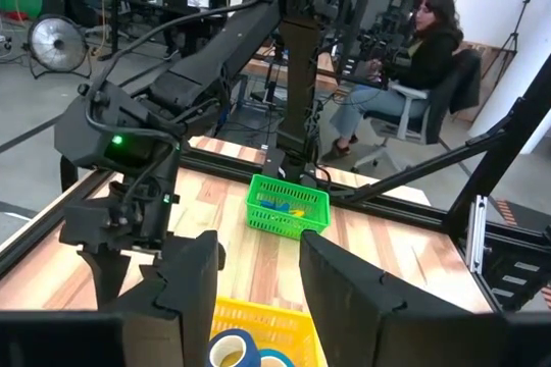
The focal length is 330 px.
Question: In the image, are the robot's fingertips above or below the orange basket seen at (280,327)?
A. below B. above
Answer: B. above

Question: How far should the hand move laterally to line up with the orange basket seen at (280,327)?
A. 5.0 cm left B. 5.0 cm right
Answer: B. 5.0 cm right

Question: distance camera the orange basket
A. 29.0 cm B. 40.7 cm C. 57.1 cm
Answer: B. 40.7 cm

